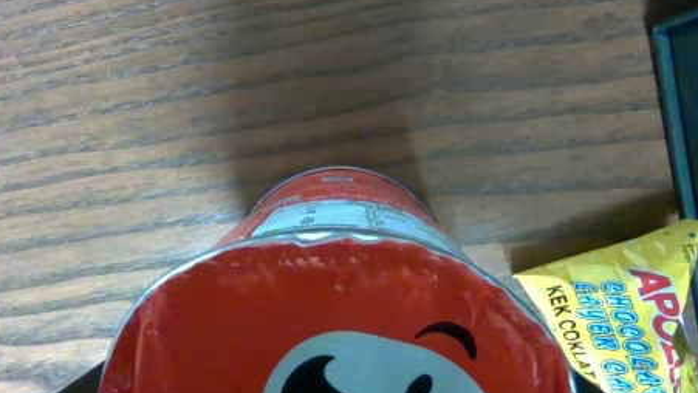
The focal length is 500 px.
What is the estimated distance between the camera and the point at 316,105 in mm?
155

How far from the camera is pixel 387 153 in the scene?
15.7 centimetres

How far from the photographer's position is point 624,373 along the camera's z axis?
13.8 cm

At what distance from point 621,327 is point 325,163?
0.096 m

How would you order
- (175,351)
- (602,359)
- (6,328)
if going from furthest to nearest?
(6,328)
(602,359)
(175,351)

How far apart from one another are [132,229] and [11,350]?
2.38 inches

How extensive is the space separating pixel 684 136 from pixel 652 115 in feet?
0.036

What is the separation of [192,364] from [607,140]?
0.144m

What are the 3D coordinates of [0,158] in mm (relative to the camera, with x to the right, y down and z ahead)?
(-113, -12, 157)

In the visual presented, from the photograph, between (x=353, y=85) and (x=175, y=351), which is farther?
(x=353, y=85)

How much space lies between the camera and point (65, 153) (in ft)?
0.515

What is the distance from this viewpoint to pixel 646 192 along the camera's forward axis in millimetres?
159

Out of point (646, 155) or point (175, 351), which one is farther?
point (646, 155)

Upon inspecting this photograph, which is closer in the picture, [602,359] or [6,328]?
[602,359]

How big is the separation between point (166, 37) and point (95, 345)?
0.104 metres

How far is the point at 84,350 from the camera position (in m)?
0.166

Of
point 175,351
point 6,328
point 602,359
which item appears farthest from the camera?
point 6,328

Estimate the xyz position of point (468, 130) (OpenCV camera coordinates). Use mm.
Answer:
(37, -20, 157)

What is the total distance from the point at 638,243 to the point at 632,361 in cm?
3.4

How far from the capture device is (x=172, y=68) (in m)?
0.154

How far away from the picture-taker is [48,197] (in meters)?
0.159

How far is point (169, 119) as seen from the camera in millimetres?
156

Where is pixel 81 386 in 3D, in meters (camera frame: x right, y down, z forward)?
(-0.038, 0.027, 0.069)
